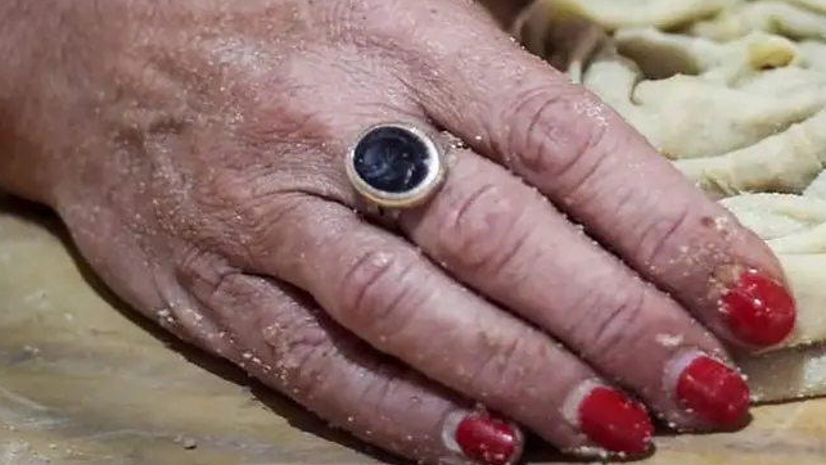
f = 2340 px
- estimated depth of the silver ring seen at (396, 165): 43.4 cm
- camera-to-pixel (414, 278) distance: 43.2 cm
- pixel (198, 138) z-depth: 46.0 cm
